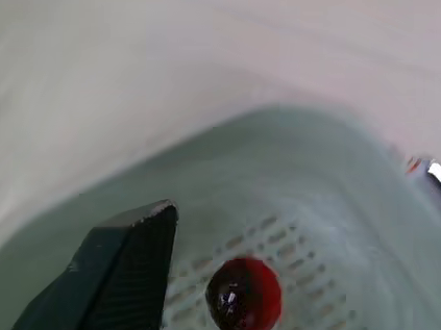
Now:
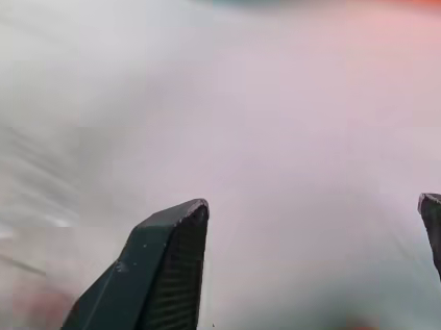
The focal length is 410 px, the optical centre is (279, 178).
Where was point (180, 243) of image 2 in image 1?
on the gripper
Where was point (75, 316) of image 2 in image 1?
on the gripper
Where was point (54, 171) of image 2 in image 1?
out of view
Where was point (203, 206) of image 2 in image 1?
on the gripper
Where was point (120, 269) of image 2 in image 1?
on the gripper
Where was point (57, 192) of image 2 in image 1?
out of view
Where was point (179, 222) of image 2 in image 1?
on the gripper
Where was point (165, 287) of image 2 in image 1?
on the gripper
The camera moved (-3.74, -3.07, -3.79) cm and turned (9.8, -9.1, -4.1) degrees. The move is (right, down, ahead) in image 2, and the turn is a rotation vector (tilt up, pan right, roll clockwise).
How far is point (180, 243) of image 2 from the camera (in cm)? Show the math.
Match in image 1: it moves with the camera, so can't triangulate
Depth ≈ 7.6 cm
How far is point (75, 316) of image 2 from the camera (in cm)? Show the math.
Match in image 1: it moves with the camera, so can't triangulate
Depth ≈ 6.1 cm
